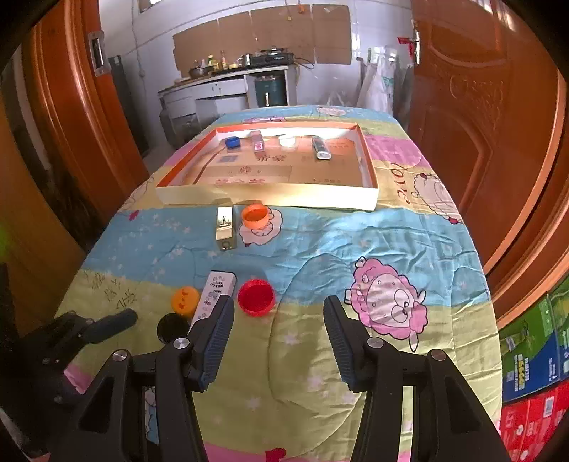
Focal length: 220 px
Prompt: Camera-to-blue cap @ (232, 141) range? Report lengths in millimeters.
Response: About 388 mm from the camera.

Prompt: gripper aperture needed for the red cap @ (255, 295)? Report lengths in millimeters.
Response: Around 31 mm across.

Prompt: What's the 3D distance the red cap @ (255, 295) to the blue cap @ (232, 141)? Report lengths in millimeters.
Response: My estimate is 328 mm.

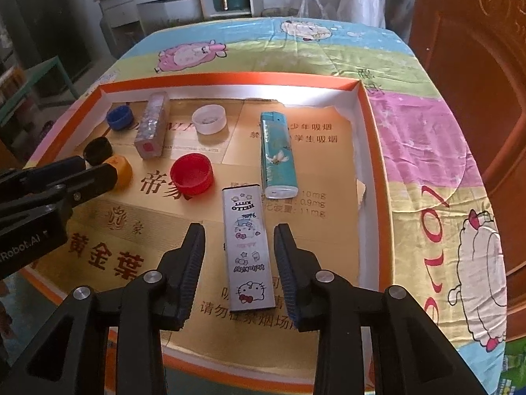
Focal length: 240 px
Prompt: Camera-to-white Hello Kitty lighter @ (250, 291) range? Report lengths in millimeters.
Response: About 117 mm from the camera.

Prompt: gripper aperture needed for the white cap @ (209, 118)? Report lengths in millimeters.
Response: Around 30 mm across.

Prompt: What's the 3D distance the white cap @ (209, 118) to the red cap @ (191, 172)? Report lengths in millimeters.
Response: My estimate is 60 mm.

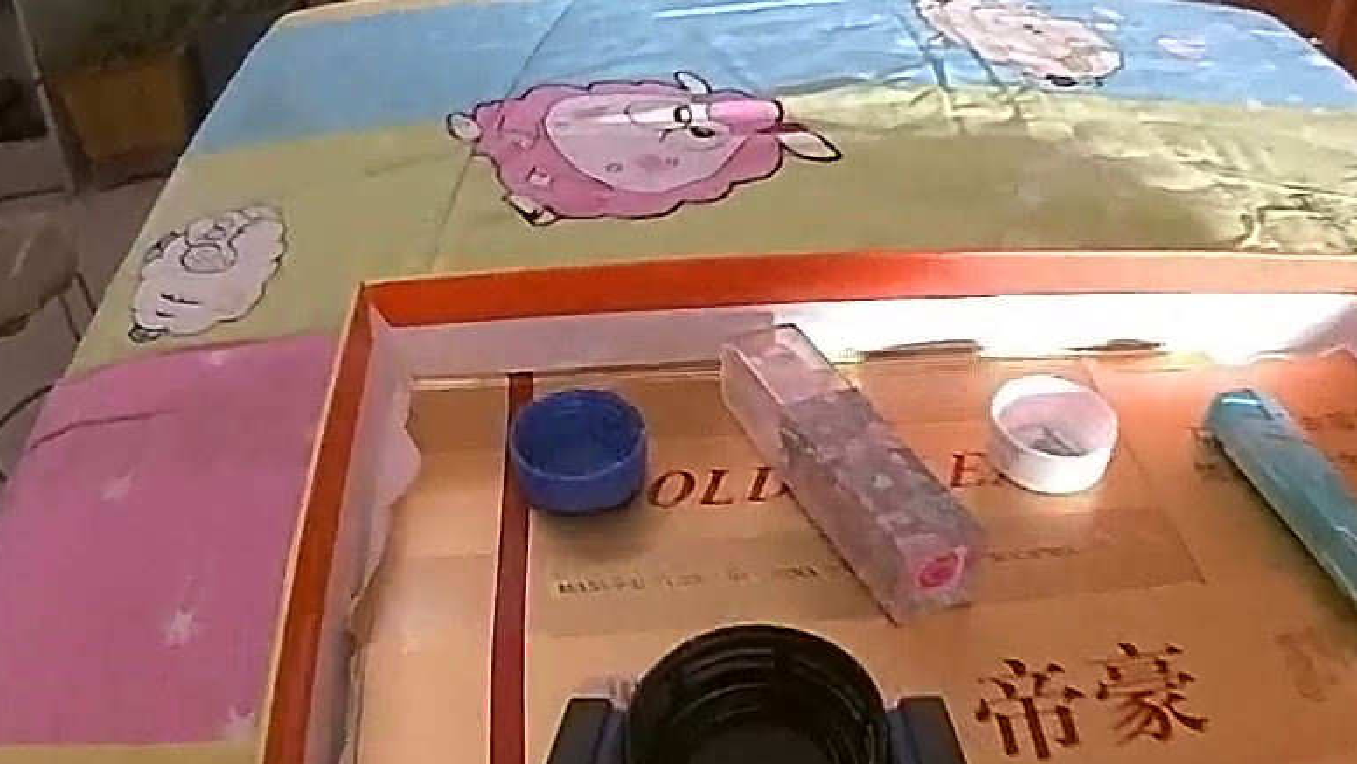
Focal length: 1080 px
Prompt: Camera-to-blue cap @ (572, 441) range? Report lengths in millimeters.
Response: About 238 mm from the camera.

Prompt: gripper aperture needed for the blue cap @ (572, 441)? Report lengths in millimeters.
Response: Around 30 mm across.

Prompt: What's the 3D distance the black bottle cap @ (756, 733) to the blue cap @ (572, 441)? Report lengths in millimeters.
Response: My estimate is 126 mm.

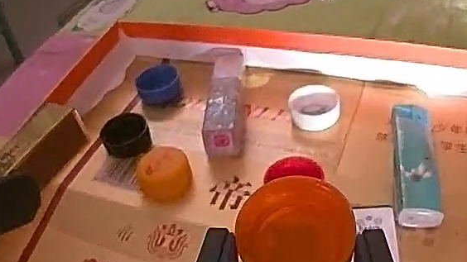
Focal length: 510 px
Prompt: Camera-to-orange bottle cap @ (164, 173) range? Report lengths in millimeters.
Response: About 260 mm from the camera.

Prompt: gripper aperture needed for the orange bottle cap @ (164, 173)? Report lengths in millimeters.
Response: Around 29 mm across.

